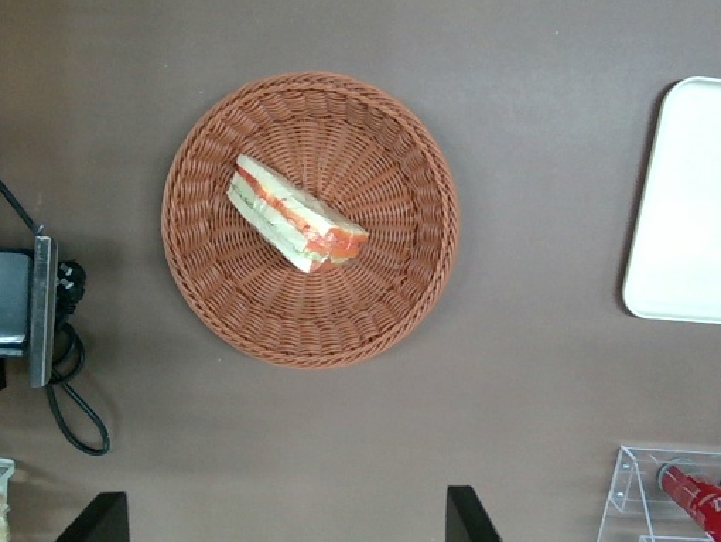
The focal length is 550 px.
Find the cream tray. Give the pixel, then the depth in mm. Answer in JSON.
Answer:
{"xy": [710, 228], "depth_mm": 621}

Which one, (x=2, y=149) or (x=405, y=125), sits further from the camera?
(x=2, y=149)

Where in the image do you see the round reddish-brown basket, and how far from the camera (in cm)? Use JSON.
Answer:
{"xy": [378, 314], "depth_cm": 59.7}

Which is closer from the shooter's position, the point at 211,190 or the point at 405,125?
the point at 405,125

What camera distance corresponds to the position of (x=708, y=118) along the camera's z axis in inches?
23.44

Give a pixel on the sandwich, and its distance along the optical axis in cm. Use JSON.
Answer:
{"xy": [294, 217], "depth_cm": 49.5}

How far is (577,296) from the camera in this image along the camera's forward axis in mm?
632

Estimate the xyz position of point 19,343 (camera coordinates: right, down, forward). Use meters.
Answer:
(-0.341, 0.072, 0.545)

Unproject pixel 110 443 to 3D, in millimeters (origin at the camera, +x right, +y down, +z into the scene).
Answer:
(-296, 205, 642)

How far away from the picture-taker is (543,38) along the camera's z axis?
574 millimetres

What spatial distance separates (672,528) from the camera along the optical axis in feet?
2.29

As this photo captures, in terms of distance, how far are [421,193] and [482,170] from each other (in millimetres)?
78

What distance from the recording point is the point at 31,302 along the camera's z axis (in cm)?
52.7

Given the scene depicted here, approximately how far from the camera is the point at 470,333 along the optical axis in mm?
635

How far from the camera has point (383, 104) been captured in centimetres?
52.9

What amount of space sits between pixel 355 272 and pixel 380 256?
1.29 inches

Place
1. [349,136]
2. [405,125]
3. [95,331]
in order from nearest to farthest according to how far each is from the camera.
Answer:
[405,125]
[349,136]
[95,331]

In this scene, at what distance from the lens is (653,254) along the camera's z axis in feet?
2.05

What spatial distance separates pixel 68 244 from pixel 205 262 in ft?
0.50

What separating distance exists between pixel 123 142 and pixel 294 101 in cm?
18.8
